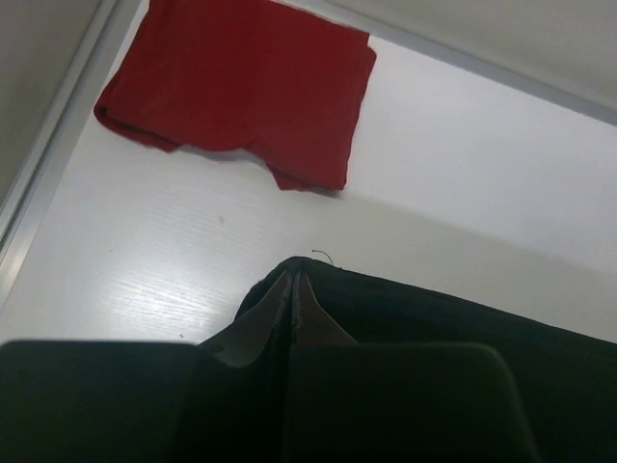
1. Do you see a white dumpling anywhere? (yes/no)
No
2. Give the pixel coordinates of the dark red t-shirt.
x=242, y=87
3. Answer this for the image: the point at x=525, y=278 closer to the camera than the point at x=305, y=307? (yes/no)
No
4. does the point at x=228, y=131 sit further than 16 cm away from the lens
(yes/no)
Yes
